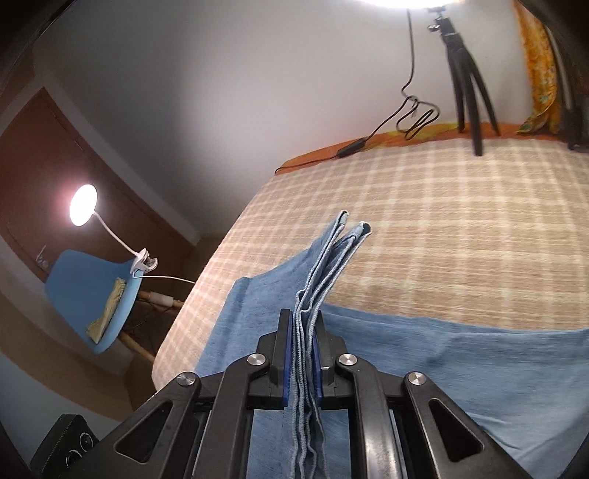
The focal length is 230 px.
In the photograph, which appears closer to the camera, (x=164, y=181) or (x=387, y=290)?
(x=387, y=290)

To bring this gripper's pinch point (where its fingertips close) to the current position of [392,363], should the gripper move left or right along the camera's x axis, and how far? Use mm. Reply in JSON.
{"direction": "right", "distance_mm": 76}

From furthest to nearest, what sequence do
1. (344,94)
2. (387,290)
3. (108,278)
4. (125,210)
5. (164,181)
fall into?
(125,210), (164,181), (108,278), (344,94), (387,290)

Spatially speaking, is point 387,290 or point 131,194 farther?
point 131,194

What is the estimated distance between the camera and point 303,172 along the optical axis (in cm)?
46.8

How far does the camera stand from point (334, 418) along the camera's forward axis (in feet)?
0.454

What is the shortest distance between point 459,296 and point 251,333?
0.695 ft

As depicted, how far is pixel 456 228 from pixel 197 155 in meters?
0.770

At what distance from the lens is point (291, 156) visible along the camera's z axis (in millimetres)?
545

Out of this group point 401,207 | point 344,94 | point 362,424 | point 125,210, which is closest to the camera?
point 362,424

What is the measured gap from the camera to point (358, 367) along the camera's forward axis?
72 mm

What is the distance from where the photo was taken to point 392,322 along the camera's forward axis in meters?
0.179

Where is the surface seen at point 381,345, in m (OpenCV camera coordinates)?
(0.071, 0.074, 0.170)

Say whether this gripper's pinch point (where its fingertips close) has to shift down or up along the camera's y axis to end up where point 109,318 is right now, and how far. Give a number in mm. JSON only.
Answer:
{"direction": "down", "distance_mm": 175}

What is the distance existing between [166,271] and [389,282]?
151.2 cm

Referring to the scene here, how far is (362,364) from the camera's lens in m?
0.073

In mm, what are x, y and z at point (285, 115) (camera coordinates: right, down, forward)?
(-24, -323, 449)

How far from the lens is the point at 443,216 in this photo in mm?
207

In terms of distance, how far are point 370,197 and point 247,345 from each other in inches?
9.65

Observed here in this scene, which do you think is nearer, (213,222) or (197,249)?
(213,222)

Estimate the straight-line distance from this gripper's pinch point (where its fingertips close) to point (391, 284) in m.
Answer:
0.119

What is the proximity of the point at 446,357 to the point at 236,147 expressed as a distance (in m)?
0.664

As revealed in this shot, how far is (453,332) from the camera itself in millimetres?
140

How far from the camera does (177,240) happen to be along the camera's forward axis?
139.8 cm

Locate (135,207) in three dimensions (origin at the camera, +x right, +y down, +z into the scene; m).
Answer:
(-1.043, -0.319, 1.186)

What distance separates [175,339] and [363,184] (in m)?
0.437

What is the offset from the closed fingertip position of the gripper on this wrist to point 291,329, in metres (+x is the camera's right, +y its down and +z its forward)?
(-0.003, -0.003, -0.029)
